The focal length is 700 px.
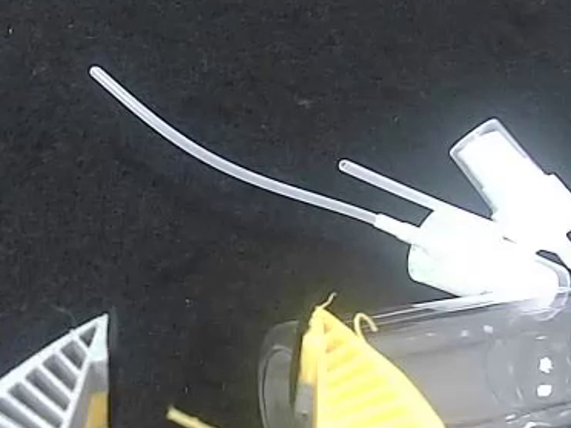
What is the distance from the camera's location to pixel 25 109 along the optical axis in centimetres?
20.1

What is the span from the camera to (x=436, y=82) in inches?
10.01

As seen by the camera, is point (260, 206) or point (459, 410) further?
point (260, 206)

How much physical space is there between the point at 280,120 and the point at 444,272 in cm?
6.9

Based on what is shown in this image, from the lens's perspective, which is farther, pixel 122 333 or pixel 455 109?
pixel 455 109

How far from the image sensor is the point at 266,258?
0.674 feet

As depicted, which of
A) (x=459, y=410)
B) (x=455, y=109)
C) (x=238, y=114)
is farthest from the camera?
(x=455, y=109)

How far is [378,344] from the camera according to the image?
0.181 m

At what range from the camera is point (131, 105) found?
213 mm

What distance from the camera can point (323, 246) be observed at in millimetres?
213

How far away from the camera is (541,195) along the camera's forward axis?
8.93 inches

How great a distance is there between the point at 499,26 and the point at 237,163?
0.402ft

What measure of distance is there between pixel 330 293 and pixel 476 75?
0.105 meters

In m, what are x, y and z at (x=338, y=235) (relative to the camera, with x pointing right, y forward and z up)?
(0.016, 0.216, -0.007)

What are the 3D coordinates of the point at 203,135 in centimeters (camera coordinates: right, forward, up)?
(-2.5, 21.6, 2.4)

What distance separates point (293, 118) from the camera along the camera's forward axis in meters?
0.229

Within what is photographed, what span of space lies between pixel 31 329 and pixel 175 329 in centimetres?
3.9

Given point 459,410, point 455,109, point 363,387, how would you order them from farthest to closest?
point 455,109 > point 459,410 > point 363,387

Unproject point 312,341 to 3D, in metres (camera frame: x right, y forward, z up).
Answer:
(0.005, 0.135, -0.024)

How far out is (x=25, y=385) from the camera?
107 millimetres

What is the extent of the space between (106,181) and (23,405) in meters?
0.105

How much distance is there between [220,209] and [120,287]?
3.9 cm
